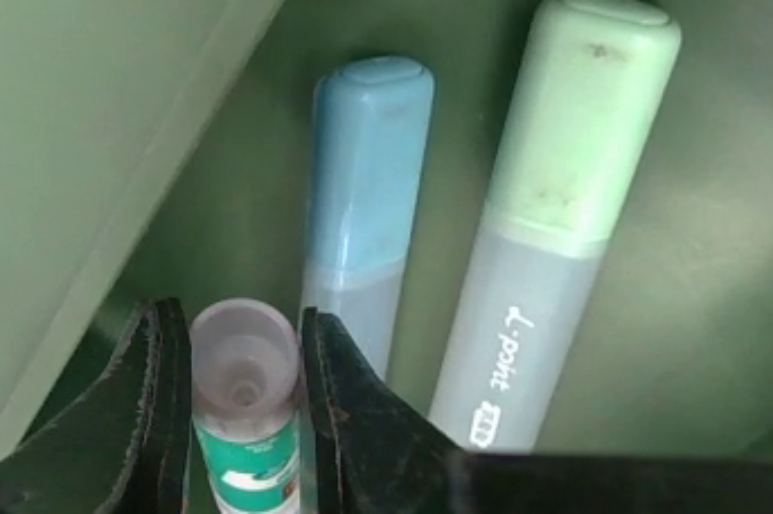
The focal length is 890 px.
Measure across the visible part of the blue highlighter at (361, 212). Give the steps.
Actual size: about 2.1 cm
Edge pixels: (310, 205), (413, 220)
Size in pixels = sqrt((413 - 310)^2 + (220 - 205)^2) = 104 px
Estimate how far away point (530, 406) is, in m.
0.185
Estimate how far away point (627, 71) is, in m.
0.145
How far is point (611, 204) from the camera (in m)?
0.158
